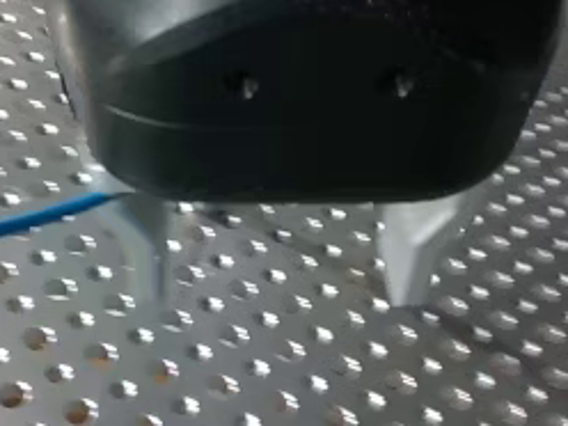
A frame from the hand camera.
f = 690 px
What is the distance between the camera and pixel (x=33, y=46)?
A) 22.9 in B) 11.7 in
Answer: B
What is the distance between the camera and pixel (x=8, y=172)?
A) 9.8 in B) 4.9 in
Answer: A
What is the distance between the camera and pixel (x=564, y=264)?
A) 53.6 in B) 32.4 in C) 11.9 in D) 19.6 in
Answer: C
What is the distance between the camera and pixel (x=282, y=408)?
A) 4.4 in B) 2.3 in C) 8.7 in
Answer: C
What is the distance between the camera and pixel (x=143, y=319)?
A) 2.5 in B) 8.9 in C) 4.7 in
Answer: B
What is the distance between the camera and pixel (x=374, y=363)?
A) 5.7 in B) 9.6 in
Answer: B
